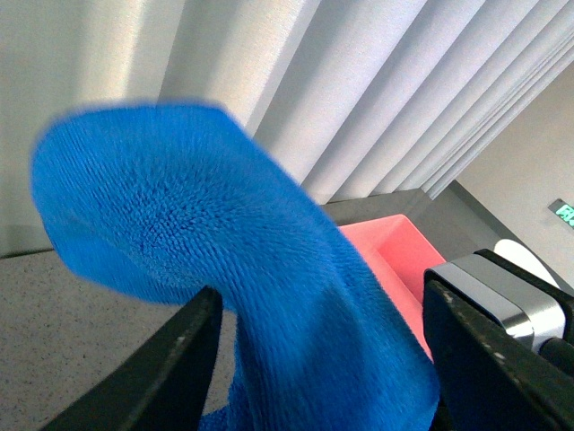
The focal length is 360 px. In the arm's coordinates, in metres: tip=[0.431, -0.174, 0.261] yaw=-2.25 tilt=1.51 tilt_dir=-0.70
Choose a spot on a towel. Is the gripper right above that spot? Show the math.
Towel: at (225, 243)
Going straight down, the gripper lands at: (316, 297)
Gap right in the picture ≈ -0.029 m
Gap up in the picture ≈ 0.010 m
Picture right, in the arm's axes = (cos(yaw), sin(yaw)) = (cos(-2.25), sin(-2.25)) = (-0.628, -0.778)
Picture up, in the arm's axes = (-sin(yaw), cos(yaw)) = (0.778, -0.628)
Move = gap right · picture right + gap up · picture up = -0.029 · (-0.628, -0.778) + 0.010 · (0.778, -0.628) = (0.026, 0.016) m
Goal = tip + move = (0.431, -0.174) + (0.026, 0.016) = (0.457, -0.158) m
Distance to move = √(0.026² + 0.016²) = 0.031 m
Lined up (within 0.02 m)? 0.031 ≥ 0.02, so no
